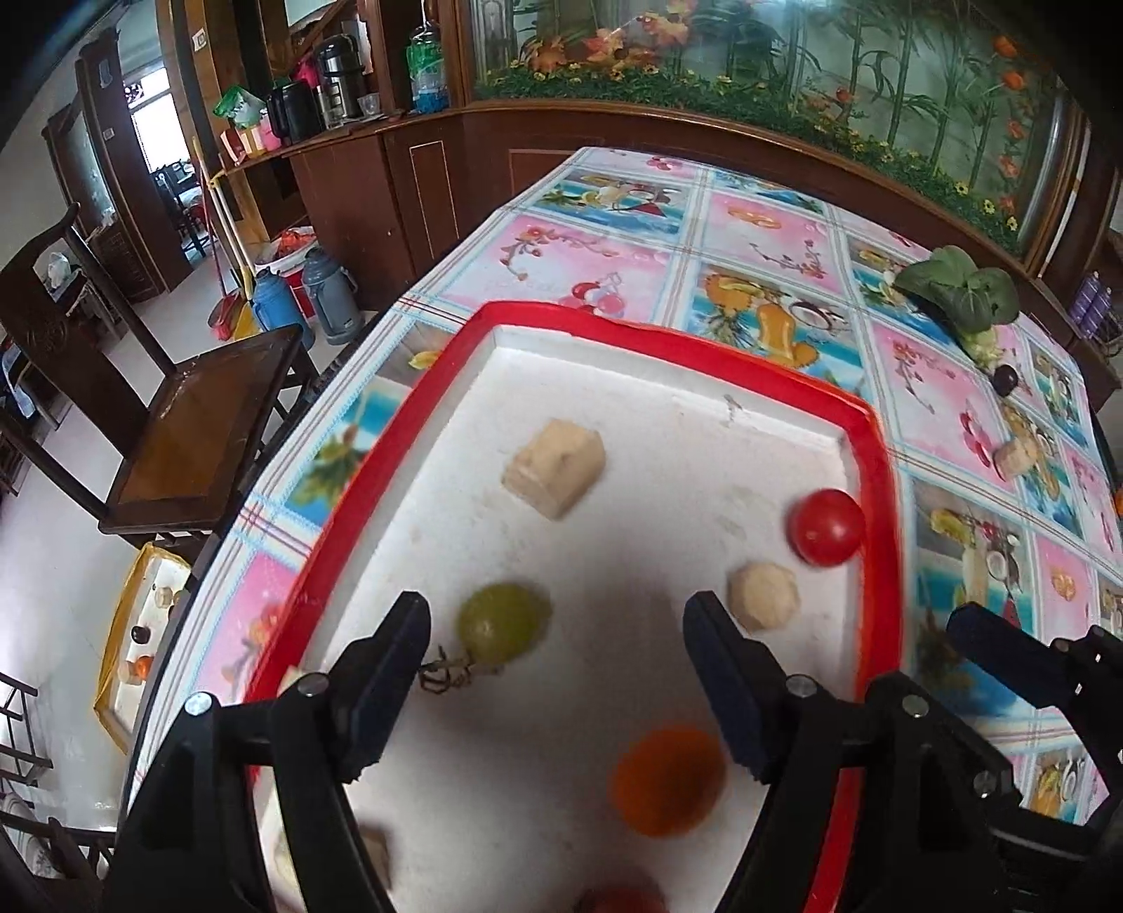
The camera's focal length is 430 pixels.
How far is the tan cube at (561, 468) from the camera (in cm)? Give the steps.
Actual span ~ 2.7 cm
Edges: (531, 441), (586, 490)
Span in pixels = sqrt((586 - 531)**2 + (490 - 441)**2) = 74 px
Distance from the camera = focal length * actual span / span in pixels = 430 * 2.7 / 74 = 15.7 cm
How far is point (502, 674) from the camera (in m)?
0.14
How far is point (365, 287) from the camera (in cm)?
135.2
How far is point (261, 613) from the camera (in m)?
0.14
